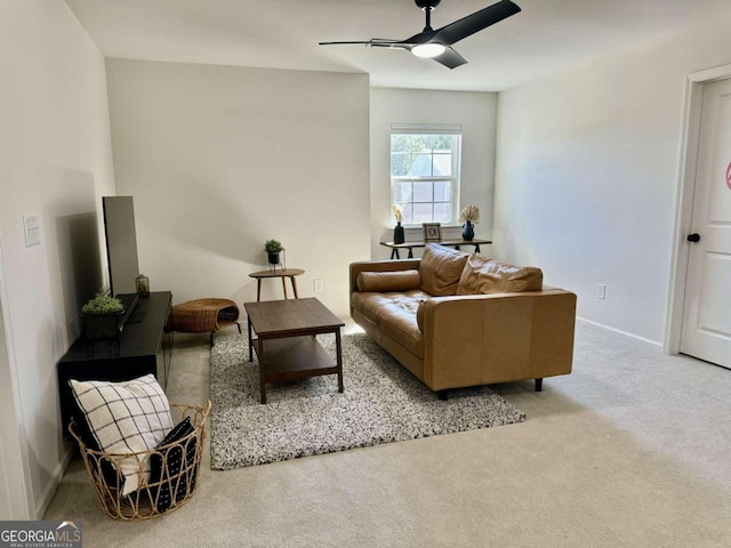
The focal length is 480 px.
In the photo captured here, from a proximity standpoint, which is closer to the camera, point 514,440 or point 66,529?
point 66,529

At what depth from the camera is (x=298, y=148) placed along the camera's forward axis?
15.3 feet

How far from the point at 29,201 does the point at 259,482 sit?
1.56 m

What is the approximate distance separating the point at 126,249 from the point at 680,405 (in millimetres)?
3617

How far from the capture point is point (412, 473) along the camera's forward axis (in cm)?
216

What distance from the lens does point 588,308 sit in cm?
456

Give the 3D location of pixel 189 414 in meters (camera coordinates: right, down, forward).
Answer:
(-1.02, 0.82, 2.79)

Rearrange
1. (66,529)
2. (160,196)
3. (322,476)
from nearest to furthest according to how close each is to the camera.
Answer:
(66,529) → (322,476) → (160,196)

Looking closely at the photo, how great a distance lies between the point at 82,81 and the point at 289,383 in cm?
243

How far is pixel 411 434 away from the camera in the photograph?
2.49 m

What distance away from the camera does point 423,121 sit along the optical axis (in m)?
5.62

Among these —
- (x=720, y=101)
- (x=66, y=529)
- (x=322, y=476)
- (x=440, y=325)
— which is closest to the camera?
(x=66, y=529)

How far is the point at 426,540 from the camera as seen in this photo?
1.74 metres

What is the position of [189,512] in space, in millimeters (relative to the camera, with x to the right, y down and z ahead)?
(-699, 944, 1913)

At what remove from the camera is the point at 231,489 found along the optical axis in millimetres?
2062

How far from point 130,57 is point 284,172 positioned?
1.59 m

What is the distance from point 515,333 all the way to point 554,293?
1.12 feet

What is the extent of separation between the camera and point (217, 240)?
14.9 feet

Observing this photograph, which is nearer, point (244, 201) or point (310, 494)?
point (310, 494)

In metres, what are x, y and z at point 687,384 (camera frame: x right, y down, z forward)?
(2.11, 0.72, 3.16)

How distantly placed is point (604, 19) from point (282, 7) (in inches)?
84.4

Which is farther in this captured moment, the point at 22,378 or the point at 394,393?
the point at 394,393

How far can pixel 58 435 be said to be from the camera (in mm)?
2207
